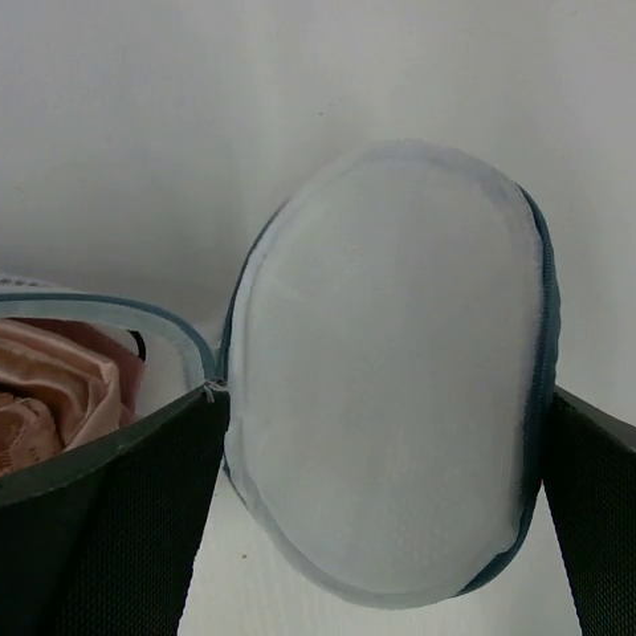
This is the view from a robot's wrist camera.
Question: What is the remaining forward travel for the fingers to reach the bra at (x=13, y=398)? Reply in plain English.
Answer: 37 mm along the approach axis.

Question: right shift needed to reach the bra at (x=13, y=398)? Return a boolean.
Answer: False

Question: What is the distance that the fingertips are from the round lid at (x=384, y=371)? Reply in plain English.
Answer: It's 16 mm.

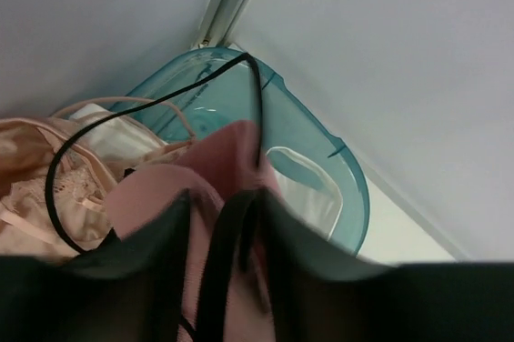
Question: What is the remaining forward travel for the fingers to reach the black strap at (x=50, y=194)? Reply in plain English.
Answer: 38 mm along the approach axis.

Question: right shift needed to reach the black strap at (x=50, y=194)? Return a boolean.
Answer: False

